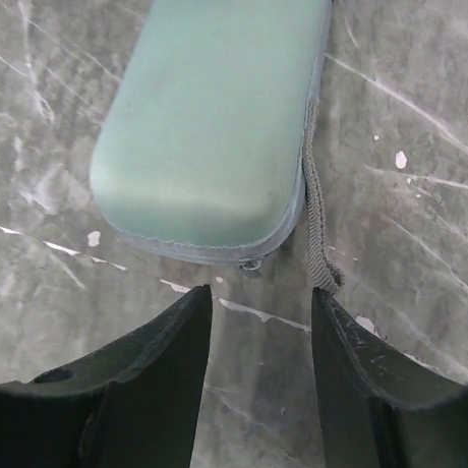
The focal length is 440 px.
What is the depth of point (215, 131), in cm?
13.8
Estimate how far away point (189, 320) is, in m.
0.111
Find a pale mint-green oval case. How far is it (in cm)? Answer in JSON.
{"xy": [197, 177], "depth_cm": 13.4}
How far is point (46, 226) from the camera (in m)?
0.201
